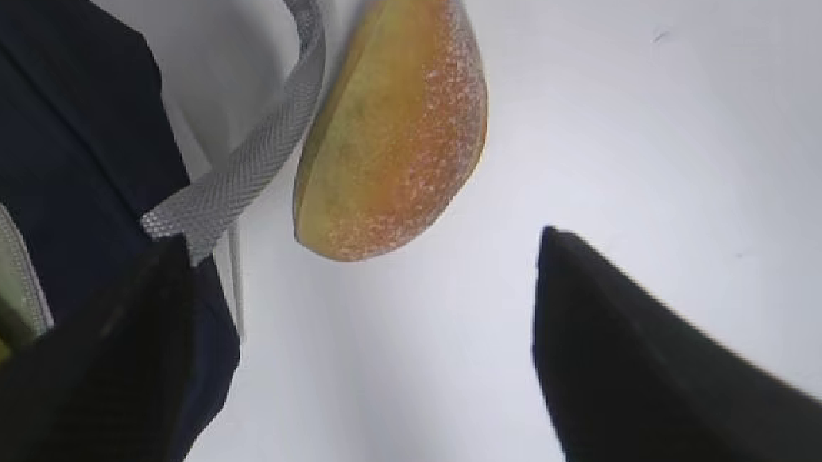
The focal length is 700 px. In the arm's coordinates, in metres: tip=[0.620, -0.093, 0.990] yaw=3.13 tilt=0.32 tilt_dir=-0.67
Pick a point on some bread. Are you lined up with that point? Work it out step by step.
Bread: at (395, 143)
Where the gripper would land: (449, 120)
Gap right in the image ~ -0.019 m
Gap up in the image ~ -0.007 m
Image right, in the arm's axes = (cos(yaw), sin(yaw)) = (cos(3.13), sin(3.13)) = (-1.000, 0.012)
Image up, in the arm's axes = (-sin(yaw), cos(yaw)) = (-0.012, -1.000)
Move = gap right * image right + gap up * image up = -0.019 * (-1.000, 0.012) + (-0.007) * (-0.012, -1.000) = (0.019, 0.007) m
New position = tip + move = (0.620, -0.093) + (0.019, 0.007) = (0.639, -0.086) m
Distance to move = sqrt(0.019**2 + 0.007**2) = 0.02025 m
Lined up (within 0.02 m)? 0.02025 >= 0.02, so no
